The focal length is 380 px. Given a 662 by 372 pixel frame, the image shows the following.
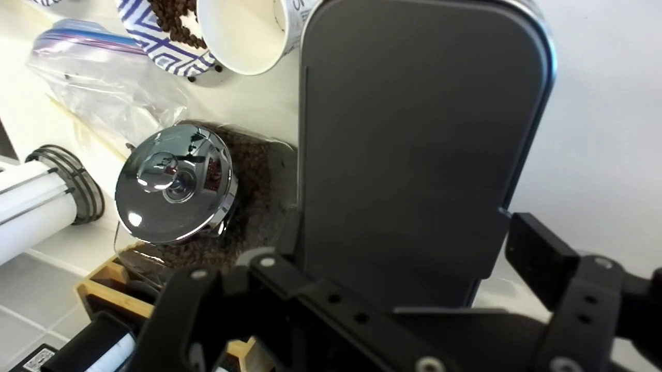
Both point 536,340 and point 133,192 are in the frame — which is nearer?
point 536,340

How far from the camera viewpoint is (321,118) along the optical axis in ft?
0.692

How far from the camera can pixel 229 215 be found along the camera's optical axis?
0.389 m

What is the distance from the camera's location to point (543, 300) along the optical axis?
134mm

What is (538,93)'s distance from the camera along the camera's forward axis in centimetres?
16.8

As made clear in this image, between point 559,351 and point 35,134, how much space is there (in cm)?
89.8

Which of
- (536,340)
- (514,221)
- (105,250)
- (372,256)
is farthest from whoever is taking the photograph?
(105,250)

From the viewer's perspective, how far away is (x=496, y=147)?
18.7 cm

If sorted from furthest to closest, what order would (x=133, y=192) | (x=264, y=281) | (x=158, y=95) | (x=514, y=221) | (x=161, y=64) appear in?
(x=158, y=95) > (x=161, y=64) > (x=133, y=192) > (x=514, y=221) > (x=264, y=281)

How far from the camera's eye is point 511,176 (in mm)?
192

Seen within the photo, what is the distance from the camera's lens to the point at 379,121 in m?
0.201

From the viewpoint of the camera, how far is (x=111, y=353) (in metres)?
0.458

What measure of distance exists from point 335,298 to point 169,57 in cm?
47.4

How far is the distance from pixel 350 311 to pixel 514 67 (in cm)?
13.6

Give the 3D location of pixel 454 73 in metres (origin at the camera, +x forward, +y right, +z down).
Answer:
(0.177, 0.056, -0.053)

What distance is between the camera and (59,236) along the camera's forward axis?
749mm

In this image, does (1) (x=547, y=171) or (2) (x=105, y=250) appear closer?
(1) (x=547, y=171)

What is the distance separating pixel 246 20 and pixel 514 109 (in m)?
0.295

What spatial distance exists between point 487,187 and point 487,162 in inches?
0.57

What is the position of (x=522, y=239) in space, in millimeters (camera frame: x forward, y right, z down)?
(148, 74, 20)

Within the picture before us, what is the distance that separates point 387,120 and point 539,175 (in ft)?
0.899

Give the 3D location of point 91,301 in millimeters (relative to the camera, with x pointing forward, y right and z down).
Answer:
(498, -318, 151)

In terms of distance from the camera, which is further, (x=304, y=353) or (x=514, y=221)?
(x=514, y=221)
